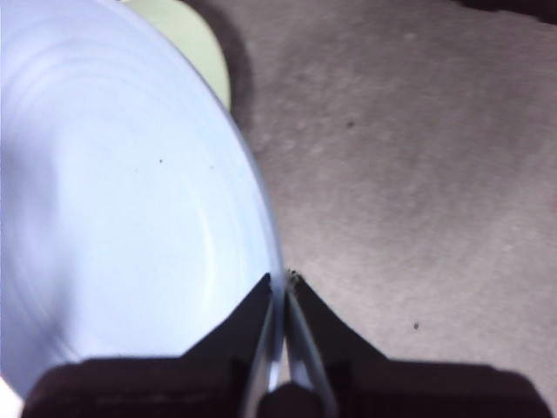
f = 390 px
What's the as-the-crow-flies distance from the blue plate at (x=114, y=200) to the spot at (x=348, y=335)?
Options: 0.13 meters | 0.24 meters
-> 0.13 meters
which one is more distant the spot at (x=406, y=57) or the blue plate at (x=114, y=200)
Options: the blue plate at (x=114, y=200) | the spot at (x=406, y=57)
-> the spot at (x=406, y=57)
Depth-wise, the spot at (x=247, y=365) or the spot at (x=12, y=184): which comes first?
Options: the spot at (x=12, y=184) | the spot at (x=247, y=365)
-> the spot at (x=247, y=365)
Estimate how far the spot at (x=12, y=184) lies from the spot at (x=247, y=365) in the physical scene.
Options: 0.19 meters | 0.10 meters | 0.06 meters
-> 0.19 meters
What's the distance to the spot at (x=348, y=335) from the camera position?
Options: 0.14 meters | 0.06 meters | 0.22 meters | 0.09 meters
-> 0.09 meters
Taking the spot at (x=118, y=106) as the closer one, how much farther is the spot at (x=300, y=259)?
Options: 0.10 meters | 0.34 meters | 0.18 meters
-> 0.18 meters
